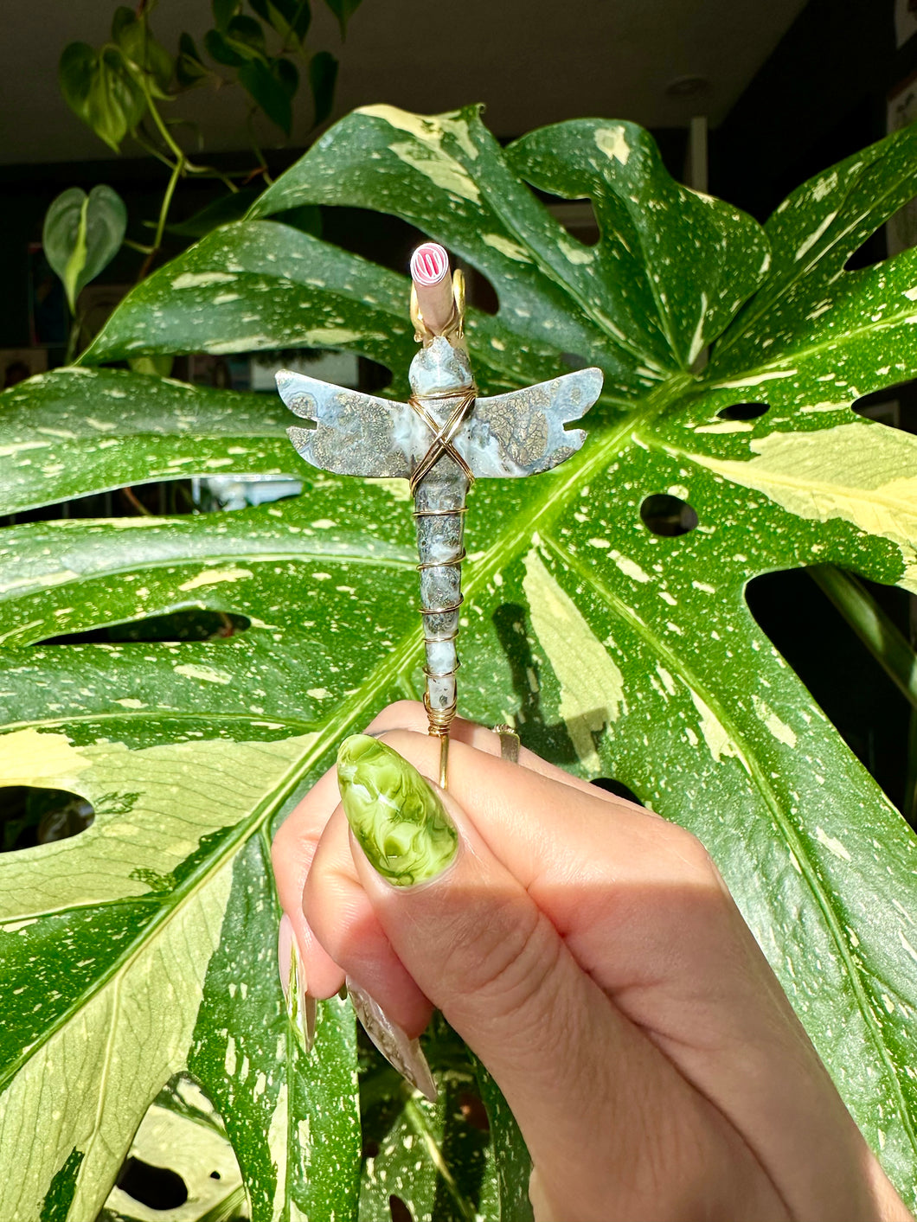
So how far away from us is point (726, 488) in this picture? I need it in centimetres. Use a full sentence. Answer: Along the camera's viewing axis, point (726, 488) is 23.4 cm out.
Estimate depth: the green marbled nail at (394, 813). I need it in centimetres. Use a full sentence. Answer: The estimated depth of the green marbled nail at (394, 813) from the camera is 14.3 cm.
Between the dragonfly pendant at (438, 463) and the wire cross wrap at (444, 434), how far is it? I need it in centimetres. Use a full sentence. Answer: Going straight from the wire cross wrap at (444, 434) to the dragonfly pendant at (438, 463) covers 0.5 cm.
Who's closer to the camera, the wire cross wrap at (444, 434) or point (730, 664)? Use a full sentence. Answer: When the wire cross wrap at (444, 434) and point (730, 664) are compared by distance to the camera, the closer is the wire cross wrap at (444, 434).
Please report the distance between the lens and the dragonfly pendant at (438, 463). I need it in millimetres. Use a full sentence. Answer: The depth of the dragonfly pendant at (438, 463) is 174 mm.
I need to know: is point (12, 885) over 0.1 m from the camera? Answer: yes
